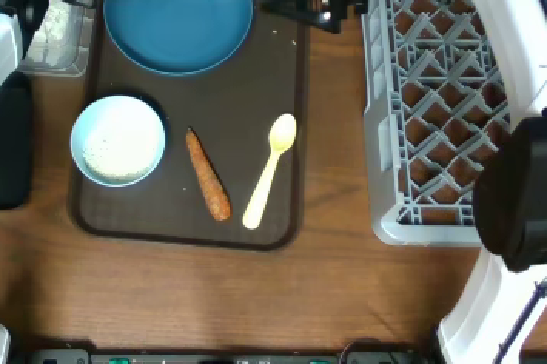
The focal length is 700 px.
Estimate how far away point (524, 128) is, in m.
0.46
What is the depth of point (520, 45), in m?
0.51
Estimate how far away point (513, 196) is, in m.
0.49
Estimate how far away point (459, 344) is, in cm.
65.3
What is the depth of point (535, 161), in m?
0.46
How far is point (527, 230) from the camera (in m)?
0.50
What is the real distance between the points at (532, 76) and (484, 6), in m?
0.09
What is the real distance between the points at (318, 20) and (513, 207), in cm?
25.9
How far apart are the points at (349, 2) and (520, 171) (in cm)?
22.9
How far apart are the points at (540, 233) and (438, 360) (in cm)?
25.9
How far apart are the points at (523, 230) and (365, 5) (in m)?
0.26
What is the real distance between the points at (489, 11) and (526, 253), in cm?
18.6
